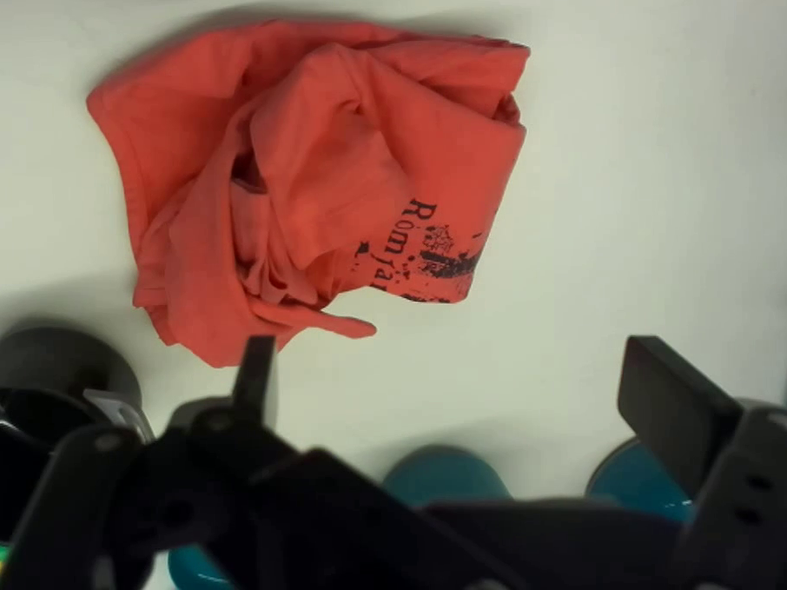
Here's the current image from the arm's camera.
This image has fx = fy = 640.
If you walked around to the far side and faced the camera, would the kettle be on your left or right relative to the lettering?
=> Left.
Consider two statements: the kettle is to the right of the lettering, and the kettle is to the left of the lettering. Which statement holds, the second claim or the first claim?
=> The first claim.
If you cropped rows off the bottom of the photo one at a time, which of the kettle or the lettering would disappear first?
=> The kettle.
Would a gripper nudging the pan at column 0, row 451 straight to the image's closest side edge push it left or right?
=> Left.
